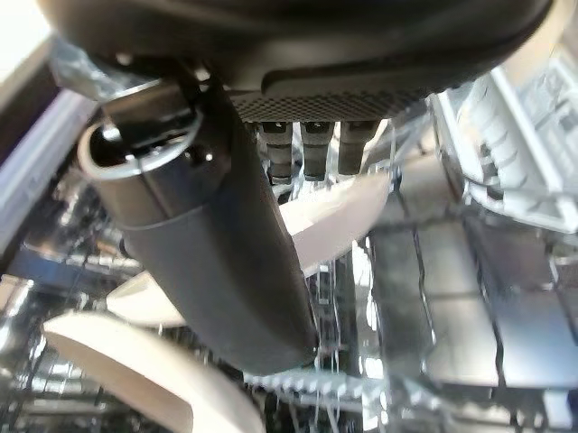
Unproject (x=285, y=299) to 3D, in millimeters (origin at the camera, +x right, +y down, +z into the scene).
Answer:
(-1, 25, 94)

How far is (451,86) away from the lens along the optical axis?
0.183 feet

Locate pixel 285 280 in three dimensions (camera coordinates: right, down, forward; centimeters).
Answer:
(-0.1, 1.9, 9.1)

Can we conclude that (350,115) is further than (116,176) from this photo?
Yes

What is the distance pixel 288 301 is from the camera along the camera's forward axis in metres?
0.10

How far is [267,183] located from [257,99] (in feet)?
0.07

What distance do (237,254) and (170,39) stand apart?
0.05 m

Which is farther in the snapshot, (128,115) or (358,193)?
(358,193)

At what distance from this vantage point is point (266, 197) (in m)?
0.07

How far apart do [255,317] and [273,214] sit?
1.37 inches

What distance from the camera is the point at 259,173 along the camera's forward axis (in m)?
0.07

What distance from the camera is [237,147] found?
0.06 meters

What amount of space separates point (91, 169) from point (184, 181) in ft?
0.05

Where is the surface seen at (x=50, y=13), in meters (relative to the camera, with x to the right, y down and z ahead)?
(-0.035, -0.031, 0.039)

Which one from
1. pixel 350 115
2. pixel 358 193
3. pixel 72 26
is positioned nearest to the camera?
pixel 72 26

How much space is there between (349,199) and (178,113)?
5.22 inches

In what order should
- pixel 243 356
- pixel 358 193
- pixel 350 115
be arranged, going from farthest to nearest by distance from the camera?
pixel 358 193
pixel 243 356
pixel 350 115

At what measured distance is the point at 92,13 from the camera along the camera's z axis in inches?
1.53

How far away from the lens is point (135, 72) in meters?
0.05

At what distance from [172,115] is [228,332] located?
6.9 centimetres

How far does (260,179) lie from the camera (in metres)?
0.07

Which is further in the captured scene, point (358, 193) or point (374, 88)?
point (358, 193)

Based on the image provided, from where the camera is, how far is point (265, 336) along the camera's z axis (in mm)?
98
